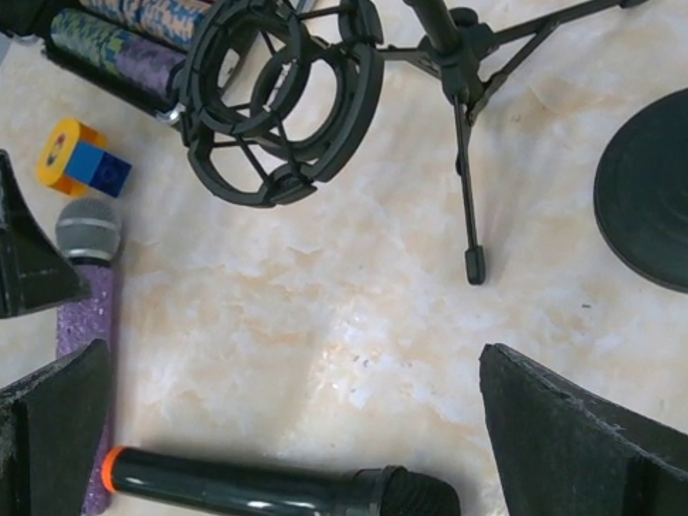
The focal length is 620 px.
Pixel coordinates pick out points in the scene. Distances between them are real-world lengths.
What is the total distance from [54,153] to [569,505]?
0.520m

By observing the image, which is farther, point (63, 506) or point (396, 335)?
point (396, 335)

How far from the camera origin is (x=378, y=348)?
0.379 m

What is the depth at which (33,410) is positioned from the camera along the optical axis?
0.102 metres

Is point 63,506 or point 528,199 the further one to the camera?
point 528,199

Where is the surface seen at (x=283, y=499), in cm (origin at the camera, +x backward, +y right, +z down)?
(-34.2, -3.5, 13.7)

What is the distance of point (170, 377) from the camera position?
441mm

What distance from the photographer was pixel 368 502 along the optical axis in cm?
31.3

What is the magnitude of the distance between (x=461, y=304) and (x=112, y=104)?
1.217ft

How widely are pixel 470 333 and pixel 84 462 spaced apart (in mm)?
264

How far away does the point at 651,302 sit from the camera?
1.057 feet

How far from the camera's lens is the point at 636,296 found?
32.6 cm

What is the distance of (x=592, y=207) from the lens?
347 mm

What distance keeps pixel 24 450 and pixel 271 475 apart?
0.274m

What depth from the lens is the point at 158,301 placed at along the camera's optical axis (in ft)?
1.525

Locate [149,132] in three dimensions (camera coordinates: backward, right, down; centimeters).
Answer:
(-51.5, -16.6, -10.7)

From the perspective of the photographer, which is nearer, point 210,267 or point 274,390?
point 274,390

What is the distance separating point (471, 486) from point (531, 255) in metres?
0.133

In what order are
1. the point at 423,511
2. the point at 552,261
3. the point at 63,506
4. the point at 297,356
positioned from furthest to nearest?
1. the point at 297,356
2. the point at 552,261
3. the point at 423,511
4. the point at 63,506

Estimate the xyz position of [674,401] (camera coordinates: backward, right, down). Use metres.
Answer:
(-0.307, 0.162, 0.071)

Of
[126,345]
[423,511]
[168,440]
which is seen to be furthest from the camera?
[126,345]

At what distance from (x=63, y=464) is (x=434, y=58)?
0.925 ft

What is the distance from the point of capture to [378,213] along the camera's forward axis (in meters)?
0.403
